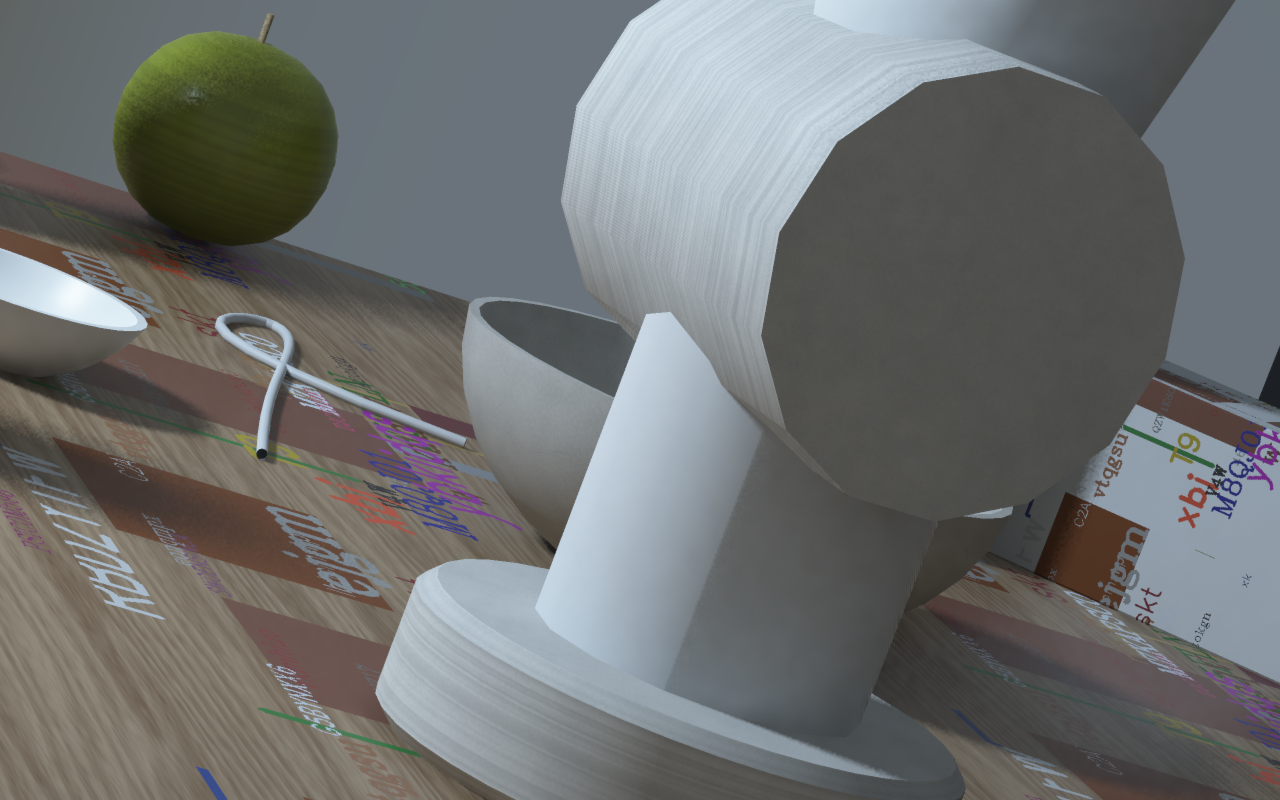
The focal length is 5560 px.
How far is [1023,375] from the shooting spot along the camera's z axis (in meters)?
1.25

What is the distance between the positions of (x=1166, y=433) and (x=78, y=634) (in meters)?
0.64

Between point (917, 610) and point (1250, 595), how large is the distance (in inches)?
6.51

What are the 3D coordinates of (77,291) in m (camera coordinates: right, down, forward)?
(-0.160, -0.031, 1.585)

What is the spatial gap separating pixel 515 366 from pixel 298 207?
0.35m

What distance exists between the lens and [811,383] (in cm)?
123.3

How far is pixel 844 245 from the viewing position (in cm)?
122.6

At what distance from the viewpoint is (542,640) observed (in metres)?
1.27

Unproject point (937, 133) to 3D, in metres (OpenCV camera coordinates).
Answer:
(0.066, -0.059, 1.227)

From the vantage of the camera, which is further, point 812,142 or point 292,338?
point 292,338

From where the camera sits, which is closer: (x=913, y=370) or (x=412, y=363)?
(x=913, y=370)

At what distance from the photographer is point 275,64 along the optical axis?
6.132ft

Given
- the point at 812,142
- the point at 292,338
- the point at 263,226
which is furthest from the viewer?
the point at 263,226

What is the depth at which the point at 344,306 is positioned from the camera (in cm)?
186.8

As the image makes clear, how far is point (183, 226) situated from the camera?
187.4cm

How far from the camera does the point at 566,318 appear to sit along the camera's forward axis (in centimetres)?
164.1

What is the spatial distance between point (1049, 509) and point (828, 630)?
586 mm

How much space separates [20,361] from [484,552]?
0.14m

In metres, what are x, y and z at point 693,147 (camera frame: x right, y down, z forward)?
(0.012, -0.057, 1.265)

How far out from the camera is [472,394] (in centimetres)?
156.2

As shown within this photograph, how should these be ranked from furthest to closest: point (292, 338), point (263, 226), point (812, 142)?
point (263, 226) > point (292, 338) > point (812, 142)

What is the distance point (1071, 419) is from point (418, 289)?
0.72 metres
